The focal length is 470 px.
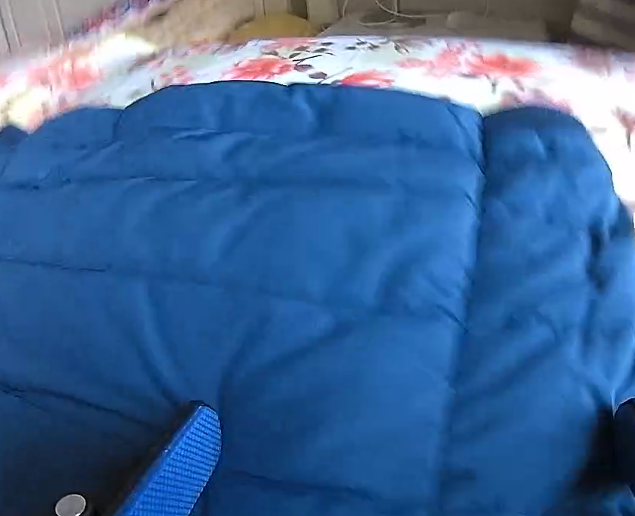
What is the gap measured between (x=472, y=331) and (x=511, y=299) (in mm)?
15

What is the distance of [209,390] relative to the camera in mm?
115

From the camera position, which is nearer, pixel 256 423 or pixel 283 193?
pixel 256 423

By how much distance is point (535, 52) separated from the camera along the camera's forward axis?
385 mm

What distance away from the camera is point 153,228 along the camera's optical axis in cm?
15.4

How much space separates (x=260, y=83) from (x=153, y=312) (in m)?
0.133

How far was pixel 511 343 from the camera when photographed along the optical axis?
0.109 meters

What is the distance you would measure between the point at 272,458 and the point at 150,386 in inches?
1.57

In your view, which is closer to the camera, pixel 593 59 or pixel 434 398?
pixel 434 398

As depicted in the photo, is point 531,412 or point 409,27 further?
point 409,27

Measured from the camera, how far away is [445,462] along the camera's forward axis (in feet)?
0.310

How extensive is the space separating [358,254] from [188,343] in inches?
2.12

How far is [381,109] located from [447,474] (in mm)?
148

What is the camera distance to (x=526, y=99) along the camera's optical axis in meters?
0.310

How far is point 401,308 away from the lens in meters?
0.120

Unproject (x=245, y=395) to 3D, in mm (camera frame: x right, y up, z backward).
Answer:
(-19, -34, -112)

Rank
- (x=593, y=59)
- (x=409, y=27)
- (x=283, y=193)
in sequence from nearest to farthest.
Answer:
(x=283, y=193)
(x=593, y=59)
(x=409, y=27)

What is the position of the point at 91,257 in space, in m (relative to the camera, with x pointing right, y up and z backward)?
(-0.080, 0.001, -0.152)

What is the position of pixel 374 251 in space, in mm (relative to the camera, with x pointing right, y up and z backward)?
(16, 2, -133)

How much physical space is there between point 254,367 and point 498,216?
3.44 inches

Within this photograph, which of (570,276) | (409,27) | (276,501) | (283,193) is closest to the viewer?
(276,501)

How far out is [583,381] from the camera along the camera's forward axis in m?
0.098

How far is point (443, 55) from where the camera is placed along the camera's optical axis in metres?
0.391
